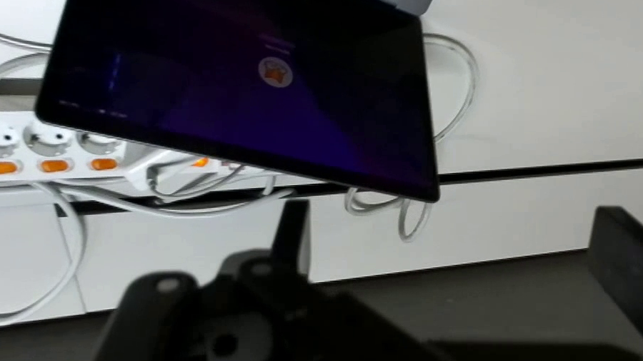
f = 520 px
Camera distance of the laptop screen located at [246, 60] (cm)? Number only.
41.2
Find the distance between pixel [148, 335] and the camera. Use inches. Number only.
3.7
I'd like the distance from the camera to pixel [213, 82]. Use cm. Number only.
39.2
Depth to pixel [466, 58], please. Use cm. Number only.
56.9
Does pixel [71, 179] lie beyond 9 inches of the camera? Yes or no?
Yes.
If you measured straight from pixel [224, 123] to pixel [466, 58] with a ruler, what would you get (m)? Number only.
0.311
